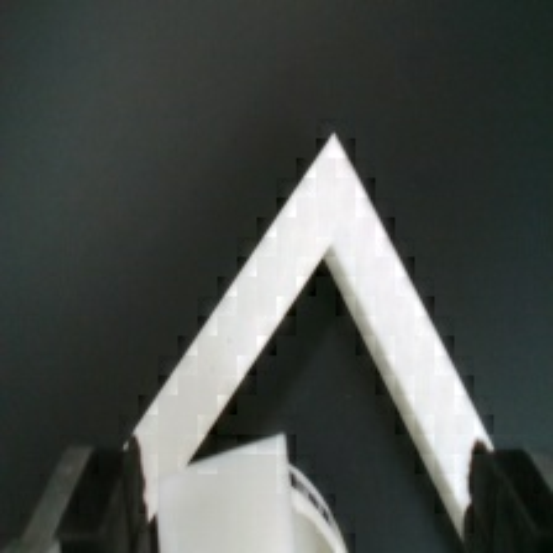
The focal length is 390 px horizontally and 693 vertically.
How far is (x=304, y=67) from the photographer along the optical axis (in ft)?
0.664

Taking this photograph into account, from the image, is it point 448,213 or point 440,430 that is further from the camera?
point 448,213

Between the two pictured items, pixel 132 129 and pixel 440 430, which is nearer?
pixel 440 430

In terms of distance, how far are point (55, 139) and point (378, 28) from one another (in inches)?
6.65

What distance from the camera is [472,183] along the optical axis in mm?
201

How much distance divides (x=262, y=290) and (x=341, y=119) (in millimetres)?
72

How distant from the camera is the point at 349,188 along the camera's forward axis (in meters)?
0.169

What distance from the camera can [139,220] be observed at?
19.8 centimetres

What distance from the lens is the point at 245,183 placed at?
199 millimetres

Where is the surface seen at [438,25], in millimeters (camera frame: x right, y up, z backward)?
(82, 72, -204)

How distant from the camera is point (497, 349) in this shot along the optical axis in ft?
0.650

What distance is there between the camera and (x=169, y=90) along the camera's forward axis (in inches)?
7.90

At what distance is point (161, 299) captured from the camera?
0.196m

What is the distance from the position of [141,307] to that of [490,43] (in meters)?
0.195

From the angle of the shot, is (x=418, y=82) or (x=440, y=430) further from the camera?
(x=418, y=82)

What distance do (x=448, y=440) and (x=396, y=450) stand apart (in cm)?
3.4

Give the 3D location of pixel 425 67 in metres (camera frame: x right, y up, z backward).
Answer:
(0.076, 0.060, -0.203)

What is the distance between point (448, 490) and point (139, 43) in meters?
0.191

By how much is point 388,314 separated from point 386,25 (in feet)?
0.299

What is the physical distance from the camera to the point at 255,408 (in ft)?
0.638

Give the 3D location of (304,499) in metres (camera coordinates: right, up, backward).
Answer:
(0.010, -0.053, -0.163)
